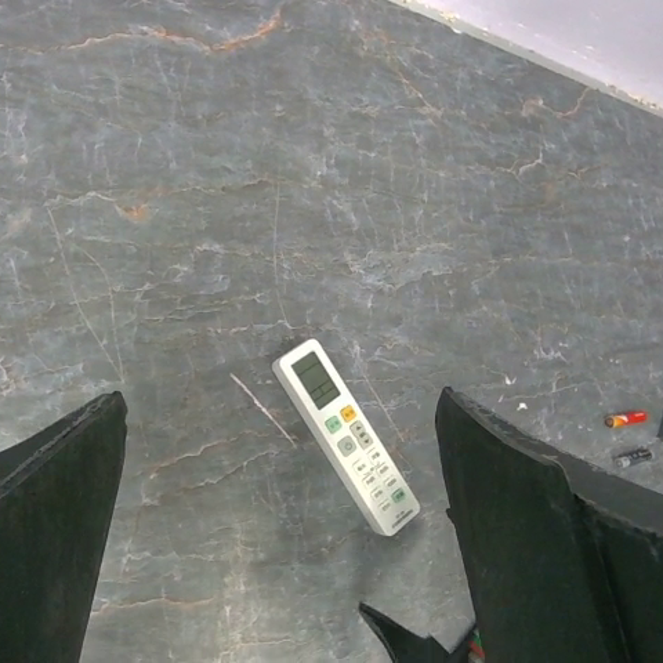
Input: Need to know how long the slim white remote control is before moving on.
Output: The real-world length of the slim white remote control comes to approximately 14.7 centimeters.
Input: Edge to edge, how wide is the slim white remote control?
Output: The slim white remote control measures 3.8 centimeters across.
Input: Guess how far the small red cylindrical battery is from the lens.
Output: From the lens, the small red cylindrical battery is about 54.1 centimeters away.
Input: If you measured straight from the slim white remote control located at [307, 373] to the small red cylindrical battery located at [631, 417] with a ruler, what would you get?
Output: distance from the slim white remote control located at [307, 373] to the small red cylindrical battery located at [631, 417] is roughly 32.7 centimeters
